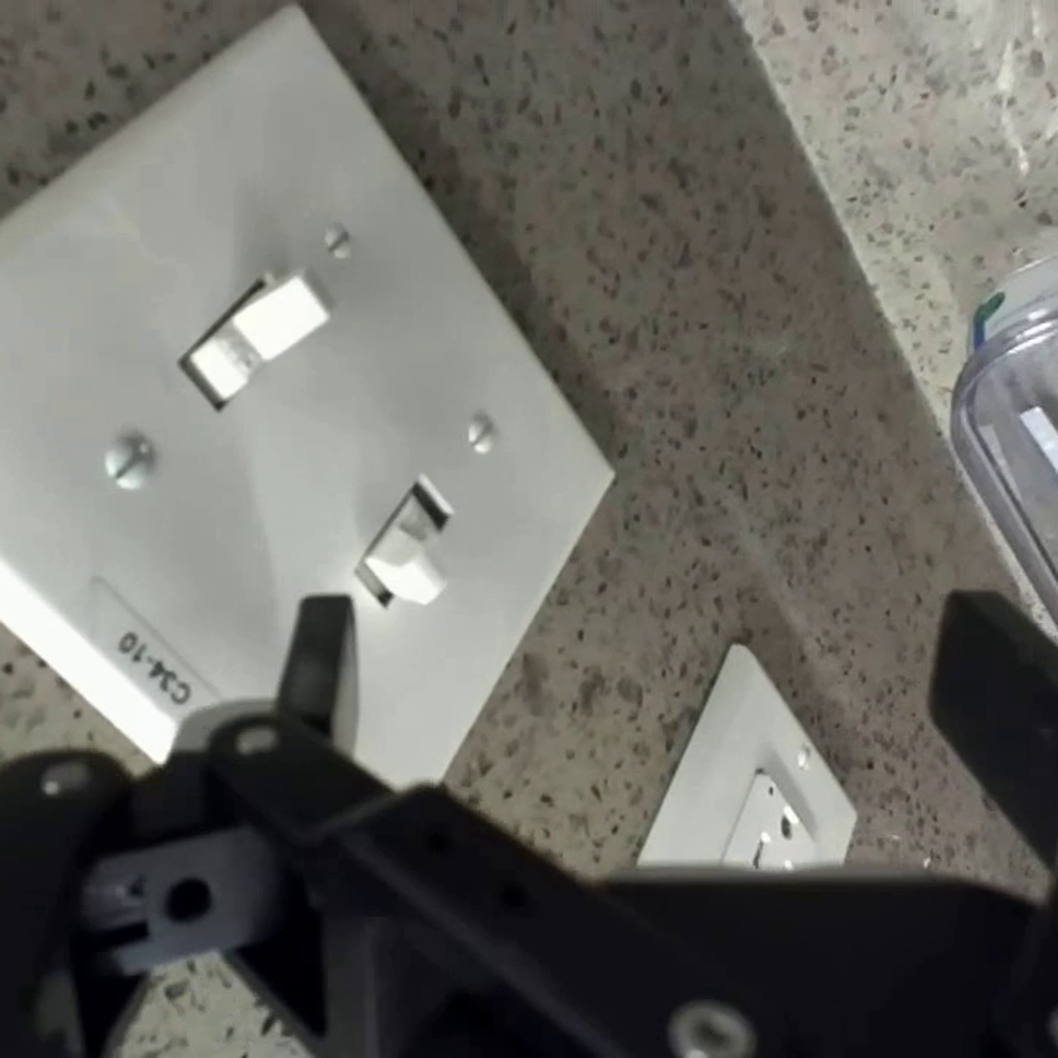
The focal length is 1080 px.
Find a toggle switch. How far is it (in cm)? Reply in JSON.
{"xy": [278, 313], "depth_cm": 17.1}
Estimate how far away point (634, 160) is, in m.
0.266
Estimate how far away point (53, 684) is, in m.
0.151
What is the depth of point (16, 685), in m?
0.147
